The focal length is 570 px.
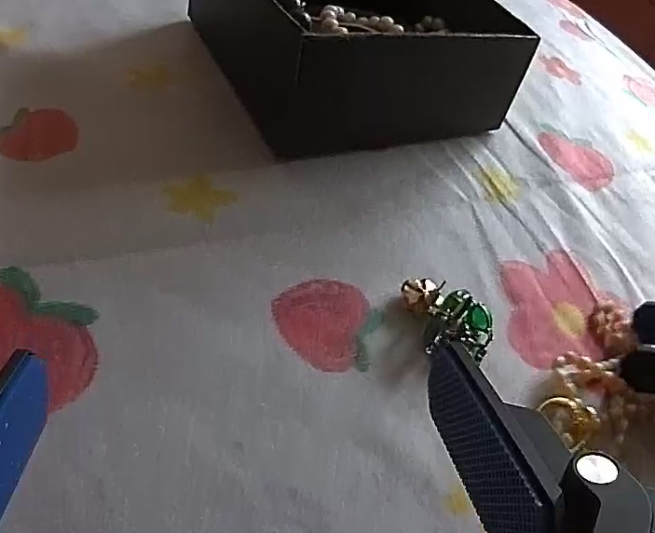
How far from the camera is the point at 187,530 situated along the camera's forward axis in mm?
129

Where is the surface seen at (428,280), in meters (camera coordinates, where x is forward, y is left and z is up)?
(0.197, -0.035, -0.005)

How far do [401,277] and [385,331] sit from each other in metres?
0.025

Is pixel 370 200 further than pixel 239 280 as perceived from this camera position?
Yes

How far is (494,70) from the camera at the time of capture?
0.236 m

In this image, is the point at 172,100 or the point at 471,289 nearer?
the point at 471,289

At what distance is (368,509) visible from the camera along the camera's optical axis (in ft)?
0.474

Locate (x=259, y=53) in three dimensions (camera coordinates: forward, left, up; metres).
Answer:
(0.213, 0.025, 0.083)

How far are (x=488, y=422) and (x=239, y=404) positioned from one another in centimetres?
8.2

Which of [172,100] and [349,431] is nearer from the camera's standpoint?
[349,431]

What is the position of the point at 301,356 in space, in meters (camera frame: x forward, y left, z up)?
(0.170, 0.007, -0.027)

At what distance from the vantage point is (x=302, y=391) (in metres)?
0.163

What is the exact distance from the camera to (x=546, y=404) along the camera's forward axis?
0.580 feet

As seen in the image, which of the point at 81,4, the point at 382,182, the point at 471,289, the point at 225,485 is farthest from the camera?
the point at 81,4

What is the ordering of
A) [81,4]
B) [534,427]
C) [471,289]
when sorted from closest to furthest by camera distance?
[534,427] < [471,289] < [81,4]

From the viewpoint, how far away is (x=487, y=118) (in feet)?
0.867

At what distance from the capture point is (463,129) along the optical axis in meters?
0.261

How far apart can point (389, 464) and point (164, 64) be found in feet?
0.659

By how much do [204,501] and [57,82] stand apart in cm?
18.9

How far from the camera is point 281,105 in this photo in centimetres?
20.5

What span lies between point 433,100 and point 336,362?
0.125 meters

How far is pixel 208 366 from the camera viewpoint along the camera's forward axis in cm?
16.0

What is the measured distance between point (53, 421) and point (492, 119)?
0.754 ft
